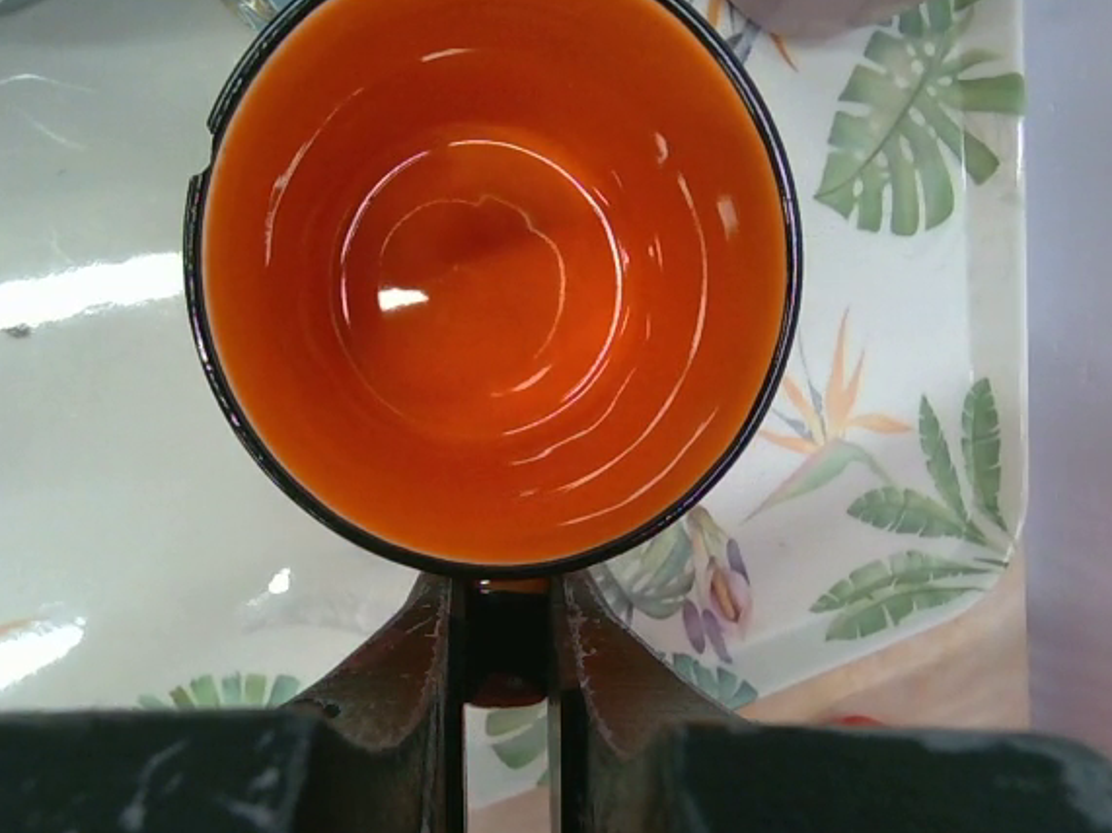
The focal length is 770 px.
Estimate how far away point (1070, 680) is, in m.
0.344
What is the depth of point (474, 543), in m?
0.115
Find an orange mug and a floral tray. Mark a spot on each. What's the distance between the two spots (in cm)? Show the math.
Orange mug: at (495, 238), depth ≈ 14.6 cm
Floral tray: at (111, 559), depth ≈ 20.4 cm
Offset across the image ≈ 12.7 cm
Depth offset = 20.4 - 14.6 = 5.8 cm
Total distance = √(offset across the image² + depth offset²) = √(12.7² + 5.8²) = 14.0 cm
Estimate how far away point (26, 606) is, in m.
0.200
